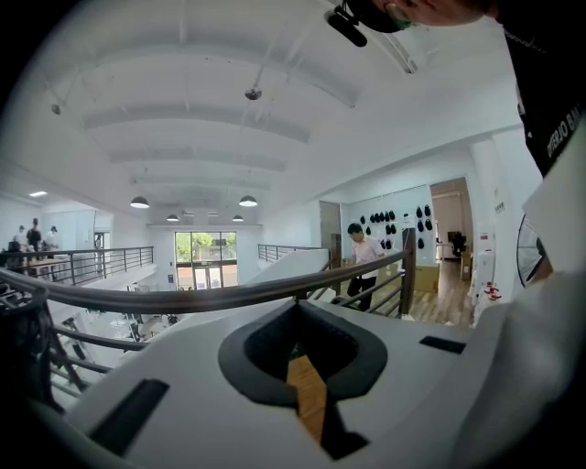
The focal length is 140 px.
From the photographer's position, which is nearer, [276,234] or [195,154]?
[195,154]

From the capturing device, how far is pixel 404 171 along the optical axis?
233.6cm

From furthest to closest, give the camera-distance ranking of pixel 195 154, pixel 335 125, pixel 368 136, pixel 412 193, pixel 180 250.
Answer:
pixel 180 250, pixel 195 154, pixel 412 193, pixel 335 125, pixel 368 136

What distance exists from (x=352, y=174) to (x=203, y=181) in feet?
15.81

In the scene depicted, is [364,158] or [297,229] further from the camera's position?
[297,229]

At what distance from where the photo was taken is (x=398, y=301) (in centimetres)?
124.5

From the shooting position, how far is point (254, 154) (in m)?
3.60

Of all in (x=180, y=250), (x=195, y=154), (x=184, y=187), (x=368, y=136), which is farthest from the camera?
(x=180, y=250)

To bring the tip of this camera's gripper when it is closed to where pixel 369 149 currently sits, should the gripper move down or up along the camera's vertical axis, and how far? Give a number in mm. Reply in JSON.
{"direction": "up", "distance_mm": 1413}

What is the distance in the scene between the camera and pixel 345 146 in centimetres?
224.9

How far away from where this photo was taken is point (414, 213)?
2.68 meters

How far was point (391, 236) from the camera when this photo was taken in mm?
3215

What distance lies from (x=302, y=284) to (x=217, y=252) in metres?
6.82

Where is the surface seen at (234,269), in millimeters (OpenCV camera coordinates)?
(-3005, 1823, 6545)

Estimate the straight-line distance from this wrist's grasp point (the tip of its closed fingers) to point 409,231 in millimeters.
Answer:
1886

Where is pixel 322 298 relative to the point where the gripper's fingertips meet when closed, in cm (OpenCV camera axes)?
(52.7, 116.6, 233.5)

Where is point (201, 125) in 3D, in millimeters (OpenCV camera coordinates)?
(-2003, -2340, 2205)

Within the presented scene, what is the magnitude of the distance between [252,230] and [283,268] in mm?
4760

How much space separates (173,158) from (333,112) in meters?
4.14

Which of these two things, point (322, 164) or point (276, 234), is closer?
point (322, 164)

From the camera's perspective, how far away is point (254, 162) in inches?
151.56

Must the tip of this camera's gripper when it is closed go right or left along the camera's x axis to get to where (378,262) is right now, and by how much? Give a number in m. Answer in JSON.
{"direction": "right", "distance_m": 0.608}

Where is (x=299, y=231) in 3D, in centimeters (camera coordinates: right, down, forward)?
(15.8, -7.1, 398.9)

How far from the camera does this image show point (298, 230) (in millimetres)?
4067

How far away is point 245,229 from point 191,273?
365.0 centimetres

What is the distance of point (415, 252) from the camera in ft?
4.58

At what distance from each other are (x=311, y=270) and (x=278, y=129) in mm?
3150
